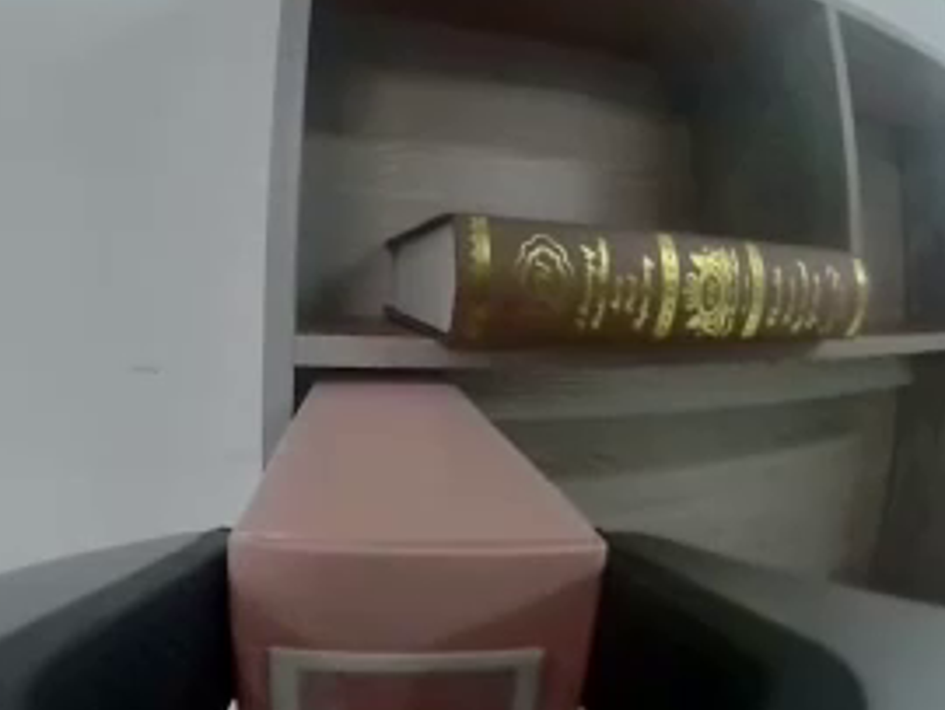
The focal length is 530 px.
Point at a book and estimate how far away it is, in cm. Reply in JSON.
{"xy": [659, 285], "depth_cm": 18.8}
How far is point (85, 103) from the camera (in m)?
0.306
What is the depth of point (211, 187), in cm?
32.1
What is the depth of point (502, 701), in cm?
6.5
